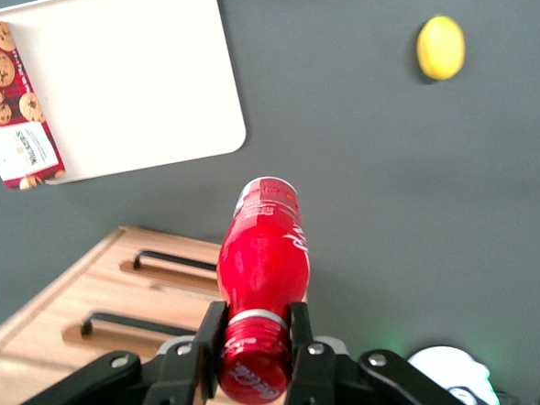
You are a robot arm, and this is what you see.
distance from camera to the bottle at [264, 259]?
16.1 centimetres.

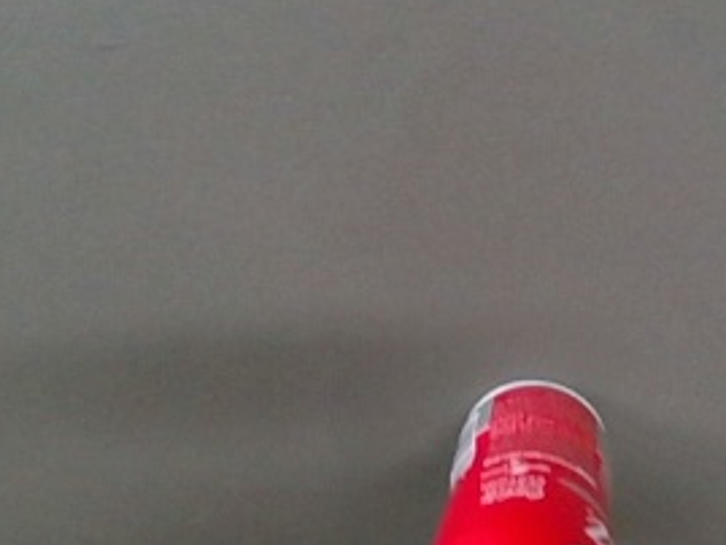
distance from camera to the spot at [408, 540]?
36.7 centimetres.

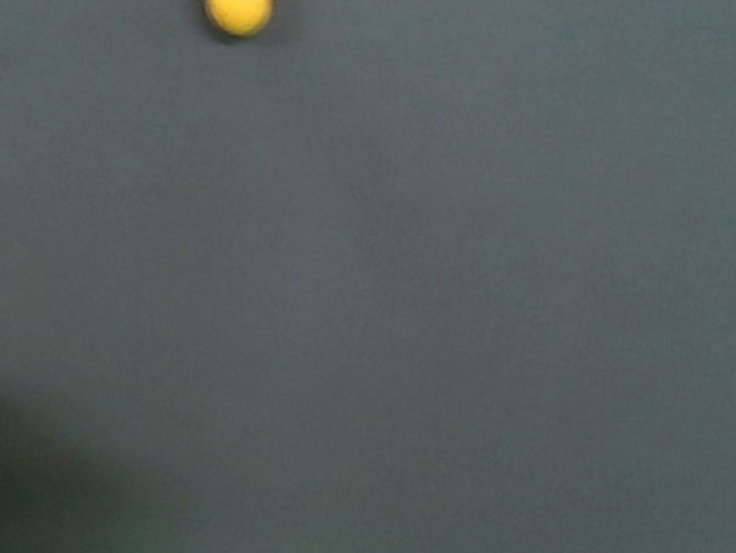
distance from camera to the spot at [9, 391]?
65.7 centimetres.

